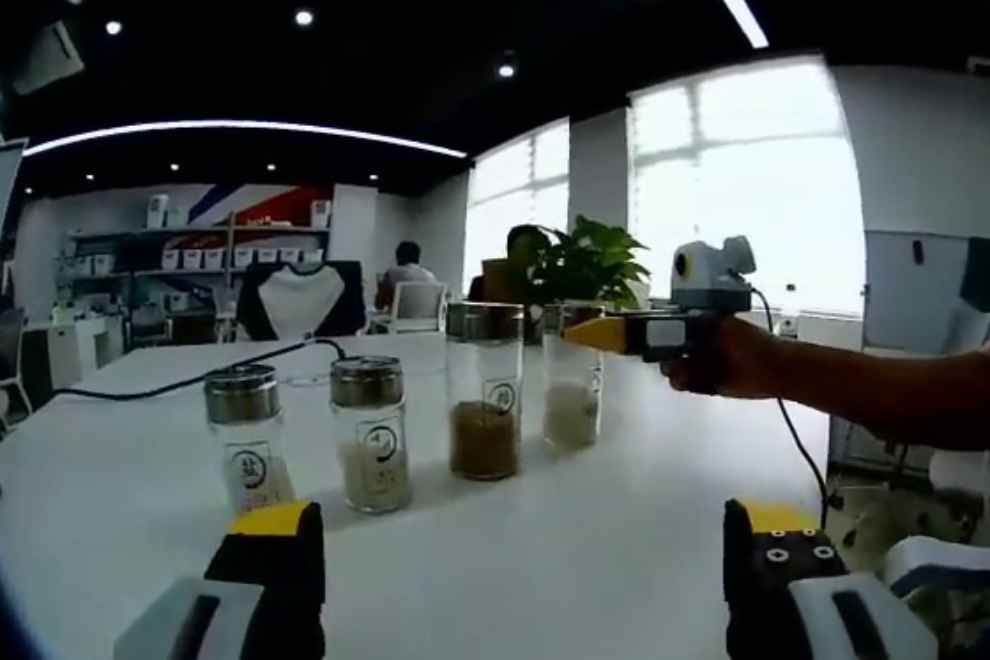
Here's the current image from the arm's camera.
1. Across, is the seasoning bottle at (485,331) bigger than 39 mm? True or false?
true
